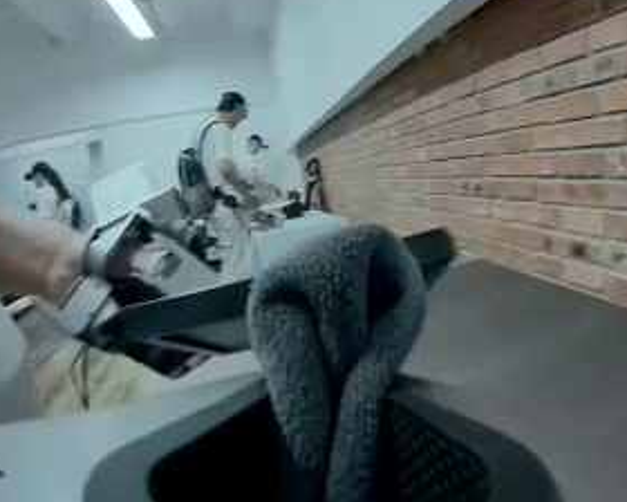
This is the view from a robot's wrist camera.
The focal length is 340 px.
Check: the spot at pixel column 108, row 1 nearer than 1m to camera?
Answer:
No
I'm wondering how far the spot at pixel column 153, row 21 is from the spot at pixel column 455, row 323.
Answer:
Roughly 4.28m.
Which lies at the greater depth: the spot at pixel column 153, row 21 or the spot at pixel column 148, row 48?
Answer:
I'd go with the spot at pixel column 148, row 48.
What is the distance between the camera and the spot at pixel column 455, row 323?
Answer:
That's 0.63m.
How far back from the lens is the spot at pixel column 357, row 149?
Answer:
About 1.95m.
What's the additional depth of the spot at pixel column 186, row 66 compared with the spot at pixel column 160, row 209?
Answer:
Just about 3.54m.
